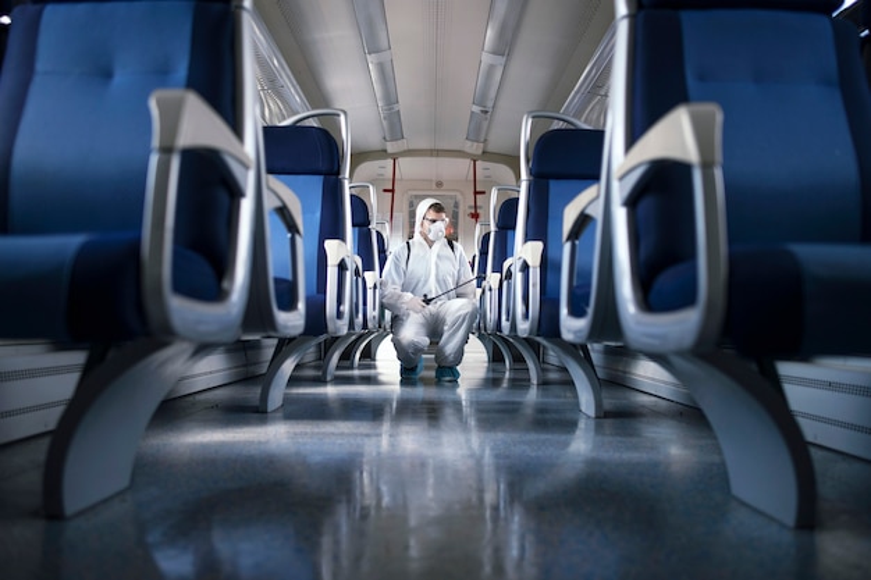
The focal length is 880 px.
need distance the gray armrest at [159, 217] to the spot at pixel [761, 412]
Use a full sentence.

The gray armrest at [159, 217] and the spot at pixel [761, 412] are 1.33 metres apart.

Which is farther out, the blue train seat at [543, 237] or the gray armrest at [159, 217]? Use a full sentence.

Of the blue train seat at [543, 237] and the gray armrest at [159, 217], the more remote from the camera is the blue train seat.

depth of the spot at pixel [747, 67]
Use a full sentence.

Along the camera's viewing axis, the spot at pixel [747, 67] is 2.21 metres out.

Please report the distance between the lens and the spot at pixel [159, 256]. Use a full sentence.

Seen from the camera, the spot at pixel [159, 256] lies at a depth of 1.70 metres.

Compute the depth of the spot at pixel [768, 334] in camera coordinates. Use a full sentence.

From the viewpoint of this photo, the spot at pixel [768, 334] is 1.70 metres away.

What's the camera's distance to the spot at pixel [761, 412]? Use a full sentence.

The spot at pixel [761, 412] lies at roughly 1.91 metres from the camera.

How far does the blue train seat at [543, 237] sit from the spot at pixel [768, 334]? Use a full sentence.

As the crow flies, the spot at pixel [768, 334] to the blue train seat at [543, 237] is 1.69 metres.

